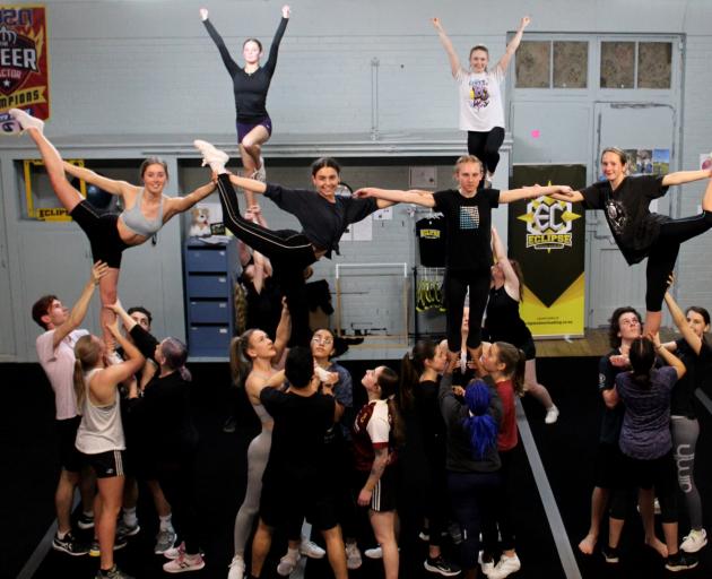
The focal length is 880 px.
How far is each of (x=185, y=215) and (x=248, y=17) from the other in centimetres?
254

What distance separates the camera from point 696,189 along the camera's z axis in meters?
11.2

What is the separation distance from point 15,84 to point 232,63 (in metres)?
4.23

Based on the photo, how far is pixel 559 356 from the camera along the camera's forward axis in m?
10.4

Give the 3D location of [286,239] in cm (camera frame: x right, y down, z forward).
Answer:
(-40, -29, 502)

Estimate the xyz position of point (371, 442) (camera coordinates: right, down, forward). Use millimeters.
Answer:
(92, 926, 5332)

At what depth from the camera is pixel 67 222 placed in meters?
10.7

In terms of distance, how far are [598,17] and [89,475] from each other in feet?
26.9

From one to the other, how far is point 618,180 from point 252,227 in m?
2.11

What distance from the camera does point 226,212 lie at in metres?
5.00

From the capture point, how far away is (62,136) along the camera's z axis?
426 inches

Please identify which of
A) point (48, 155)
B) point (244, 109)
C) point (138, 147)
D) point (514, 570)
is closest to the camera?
point (48, 155)

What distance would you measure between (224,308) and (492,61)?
4.45 m

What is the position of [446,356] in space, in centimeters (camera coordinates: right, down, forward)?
(57, 42, 548)

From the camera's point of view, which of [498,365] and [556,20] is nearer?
[498,365]

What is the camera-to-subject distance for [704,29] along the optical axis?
432 inches

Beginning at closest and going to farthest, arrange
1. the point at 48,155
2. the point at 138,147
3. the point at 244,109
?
the point at 48,155
the point at 244,109
the point at 138,147

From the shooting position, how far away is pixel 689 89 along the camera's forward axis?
1111cm

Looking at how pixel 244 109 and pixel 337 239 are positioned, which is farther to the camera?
pixel 244 109

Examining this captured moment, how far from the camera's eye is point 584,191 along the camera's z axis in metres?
5.15

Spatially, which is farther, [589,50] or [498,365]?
[589,50]

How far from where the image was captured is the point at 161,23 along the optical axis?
1084 cm

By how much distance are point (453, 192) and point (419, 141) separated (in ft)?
16.3
